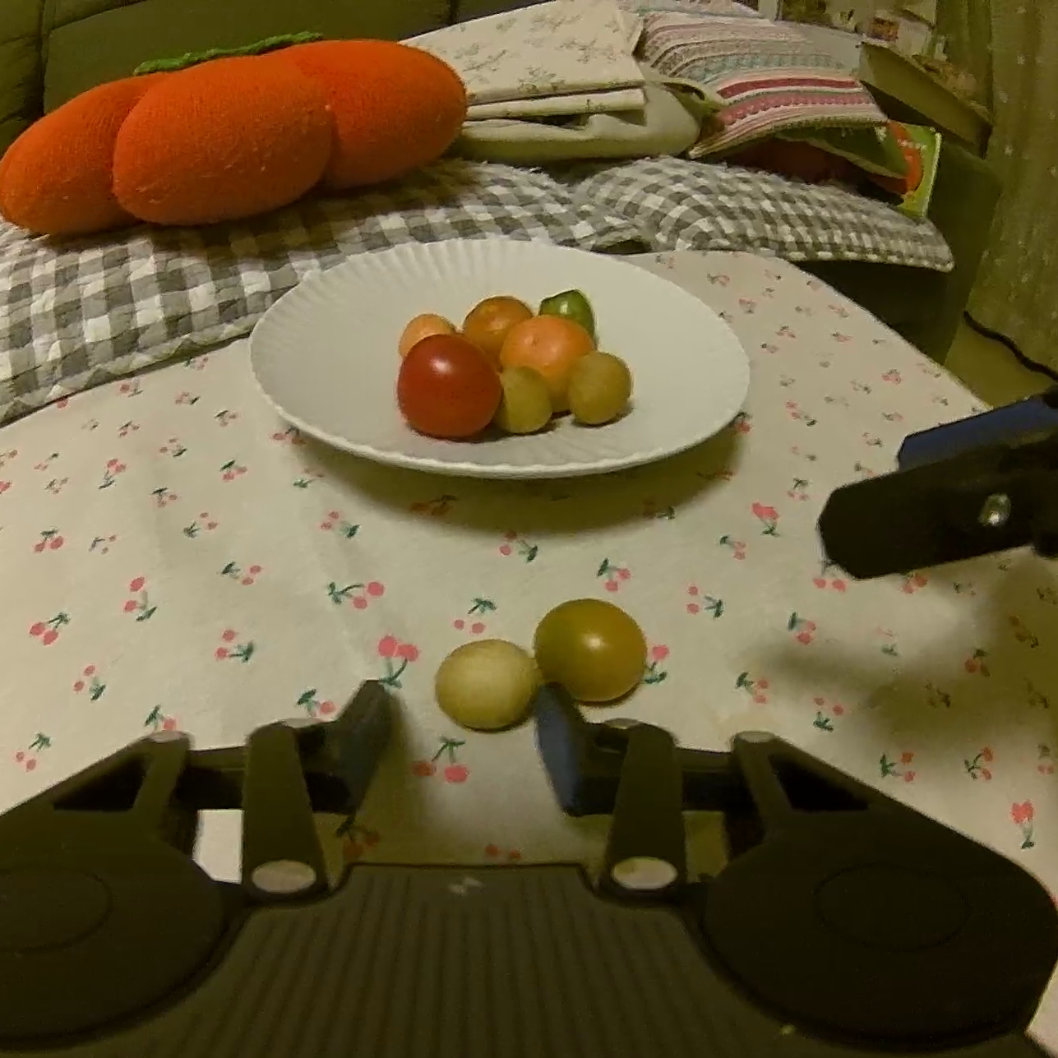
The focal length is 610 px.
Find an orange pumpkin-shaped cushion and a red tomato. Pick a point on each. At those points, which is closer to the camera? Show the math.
Orange pumpkin-shaped cushion: at (226, 139), depth ≈ 25.2 cm
Red tomato: at (450, 391), depth ≈ 20.6 cm
Comparison: 20.6 < 25.2
Closer to the camera: red tomato
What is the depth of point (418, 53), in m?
0.31
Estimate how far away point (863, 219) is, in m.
0.50
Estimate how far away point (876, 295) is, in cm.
56.2
